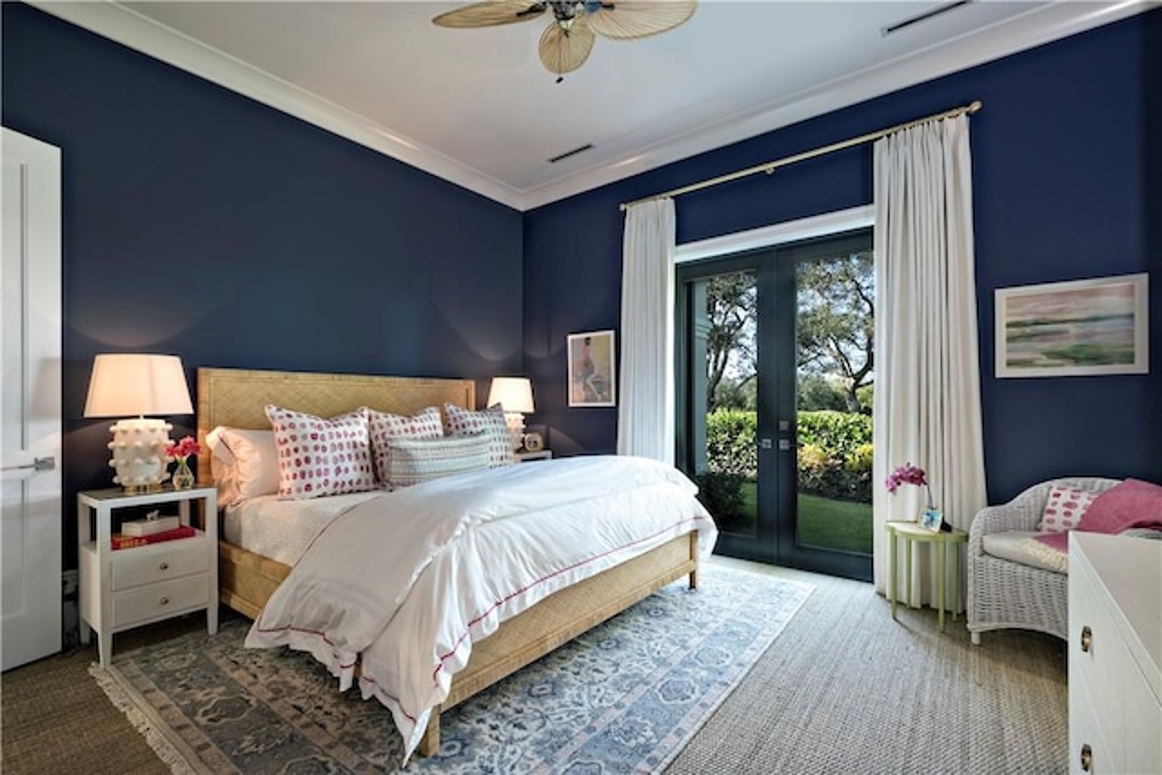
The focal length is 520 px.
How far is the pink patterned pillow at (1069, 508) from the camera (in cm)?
252.9
